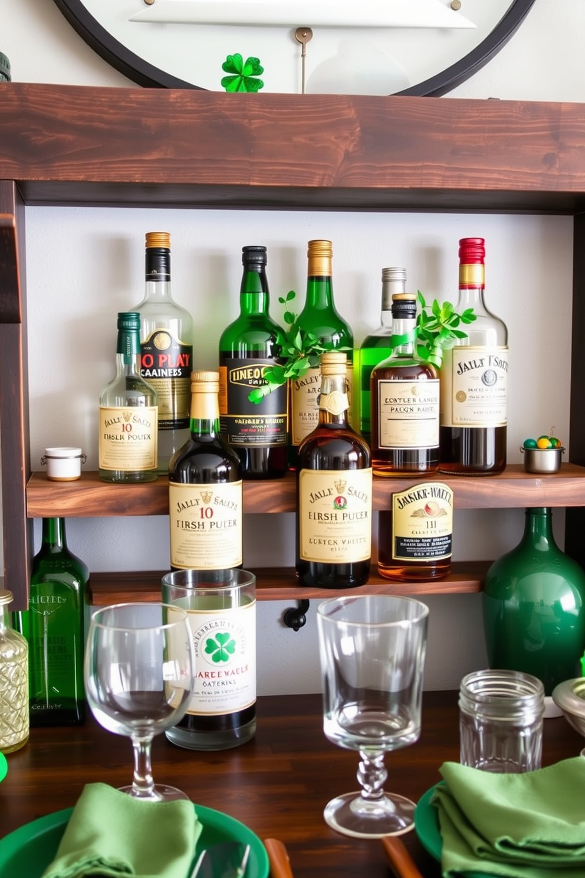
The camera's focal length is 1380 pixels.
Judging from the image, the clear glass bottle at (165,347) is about 0.3 m long.
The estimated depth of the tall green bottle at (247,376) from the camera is 1.6 m.
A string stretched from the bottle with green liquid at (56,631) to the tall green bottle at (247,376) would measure 0.4 m.
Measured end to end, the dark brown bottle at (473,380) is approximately 0.3 m.
